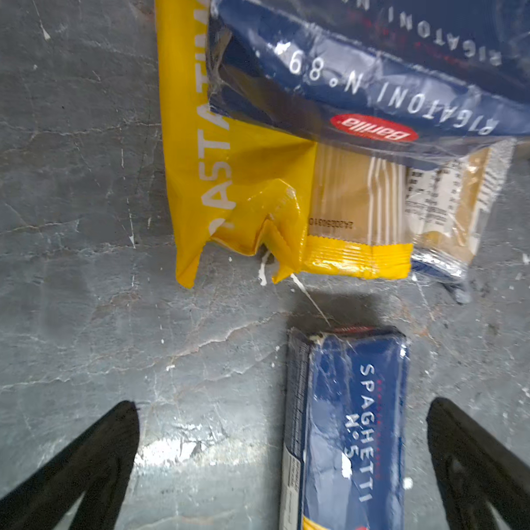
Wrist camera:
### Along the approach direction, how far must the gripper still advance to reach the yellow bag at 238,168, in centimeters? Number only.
8.1

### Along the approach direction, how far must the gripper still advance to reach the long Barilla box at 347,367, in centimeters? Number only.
5.8

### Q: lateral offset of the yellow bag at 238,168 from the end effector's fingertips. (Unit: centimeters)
left 2.0

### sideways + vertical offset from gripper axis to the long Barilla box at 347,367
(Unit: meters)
right 0.036 / down 0.039

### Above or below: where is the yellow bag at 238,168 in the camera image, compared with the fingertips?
above

